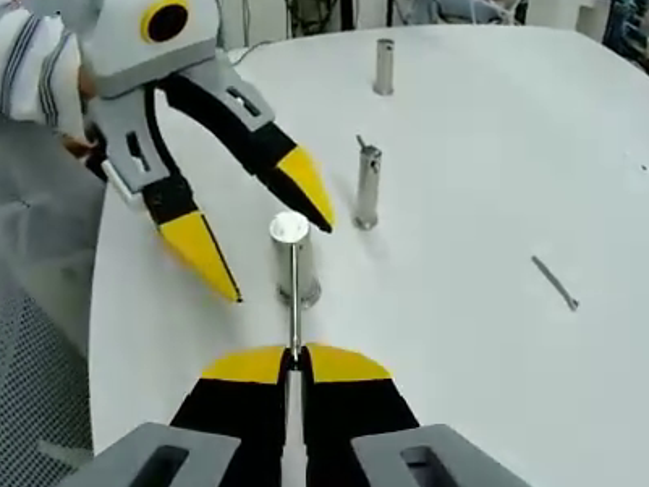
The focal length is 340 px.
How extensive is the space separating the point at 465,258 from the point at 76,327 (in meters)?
0.287

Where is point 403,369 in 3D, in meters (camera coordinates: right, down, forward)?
(0.045, 0.071, 0.178)

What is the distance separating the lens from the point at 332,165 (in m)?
0.284

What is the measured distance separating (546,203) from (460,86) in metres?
0.210

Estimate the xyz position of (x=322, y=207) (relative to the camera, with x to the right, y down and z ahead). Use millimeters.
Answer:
(-1, -19, 182)

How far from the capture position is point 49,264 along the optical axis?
203 millimetres

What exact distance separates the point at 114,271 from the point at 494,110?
415 millimetres

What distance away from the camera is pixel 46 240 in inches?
8.14

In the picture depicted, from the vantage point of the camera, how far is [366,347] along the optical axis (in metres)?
0.188

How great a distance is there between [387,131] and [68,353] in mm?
336

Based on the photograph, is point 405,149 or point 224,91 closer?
point 224,91

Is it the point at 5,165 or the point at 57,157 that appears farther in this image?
the point at 57,157

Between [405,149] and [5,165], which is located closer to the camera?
[5,165]

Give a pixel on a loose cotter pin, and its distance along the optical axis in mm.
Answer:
(554, 282), 205 mm

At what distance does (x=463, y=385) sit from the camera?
17.0cm

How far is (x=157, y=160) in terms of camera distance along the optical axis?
14.9cm

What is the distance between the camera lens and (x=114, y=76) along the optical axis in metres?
0.129

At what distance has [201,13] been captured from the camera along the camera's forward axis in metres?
0.132
